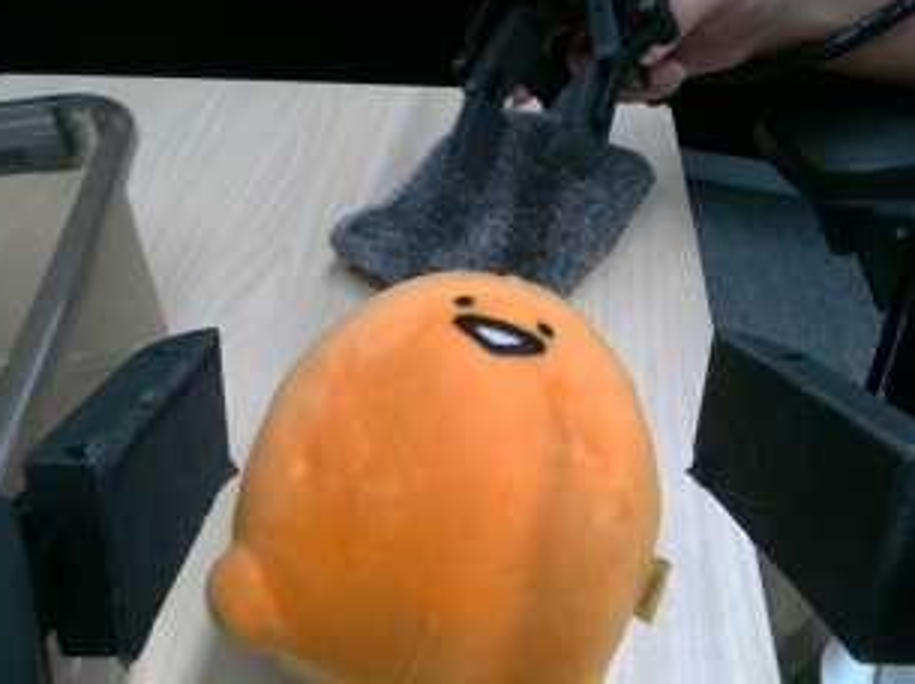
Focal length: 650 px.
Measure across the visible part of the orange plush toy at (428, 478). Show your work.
Actual size ≈ 12.2 cm
Edges: (244, 478), (655, 478)
Size in pixels = 655 - 244 = 411 px
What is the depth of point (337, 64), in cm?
110.2
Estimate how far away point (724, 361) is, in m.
0.090
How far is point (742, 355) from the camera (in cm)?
8.7
